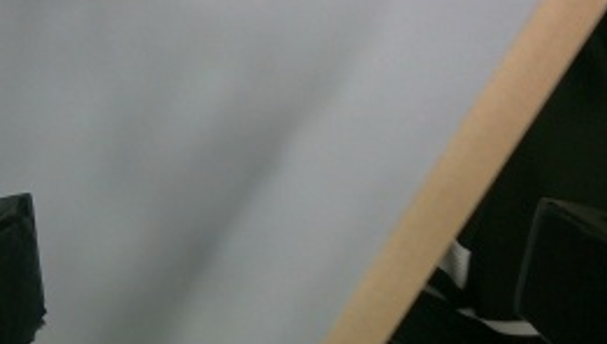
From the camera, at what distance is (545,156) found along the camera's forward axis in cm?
26.1

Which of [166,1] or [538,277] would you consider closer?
[538,277]

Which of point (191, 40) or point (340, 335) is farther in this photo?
point (340, 335)

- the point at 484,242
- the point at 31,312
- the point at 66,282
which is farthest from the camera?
the point at 484,242

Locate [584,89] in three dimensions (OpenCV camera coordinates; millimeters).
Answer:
(130, -38, 258)

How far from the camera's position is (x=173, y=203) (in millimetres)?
185

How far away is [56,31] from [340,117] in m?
0.108

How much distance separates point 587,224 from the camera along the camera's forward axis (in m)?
0.085

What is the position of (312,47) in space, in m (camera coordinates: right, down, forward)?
(0.003, -0.046, 0.193)

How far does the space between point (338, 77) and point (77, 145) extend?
100 millimetres

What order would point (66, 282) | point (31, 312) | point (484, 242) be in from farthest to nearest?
point (484, 242) → point (66, 282) → point (31, 312)

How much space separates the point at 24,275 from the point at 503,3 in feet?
0.643

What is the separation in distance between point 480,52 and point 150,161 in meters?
0.133

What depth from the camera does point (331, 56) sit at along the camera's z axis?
0.195 metres

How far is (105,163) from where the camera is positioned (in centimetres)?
17.8

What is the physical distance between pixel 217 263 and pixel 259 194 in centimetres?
3.1

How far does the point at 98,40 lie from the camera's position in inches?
6.87

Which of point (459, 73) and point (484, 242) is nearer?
point (459, 73)

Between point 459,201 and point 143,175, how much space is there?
125mm

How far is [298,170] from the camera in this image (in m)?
0.195

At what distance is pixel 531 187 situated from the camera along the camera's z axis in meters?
0.264

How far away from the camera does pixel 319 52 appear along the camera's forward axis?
0.194 meters

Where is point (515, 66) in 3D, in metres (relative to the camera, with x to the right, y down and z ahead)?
(0.081, -0.041, 0.212)
